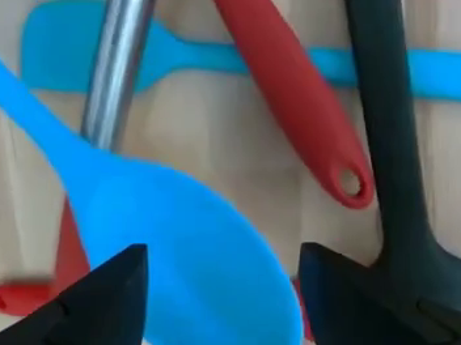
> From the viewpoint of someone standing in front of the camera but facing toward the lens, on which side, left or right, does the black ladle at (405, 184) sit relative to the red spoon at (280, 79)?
Left
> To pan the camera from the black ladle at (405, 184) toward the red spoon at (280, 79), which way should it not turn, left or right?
Right
